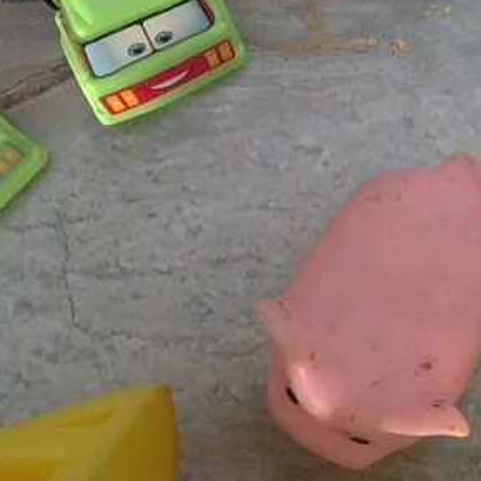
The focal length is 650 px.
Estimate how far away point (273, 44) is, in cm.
12.7
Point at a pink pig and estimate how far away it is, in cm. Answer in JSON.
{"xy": [380, 323], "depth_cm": 8.9}
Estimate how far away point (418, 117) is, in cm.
12.1
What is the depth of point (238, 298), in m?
0.117
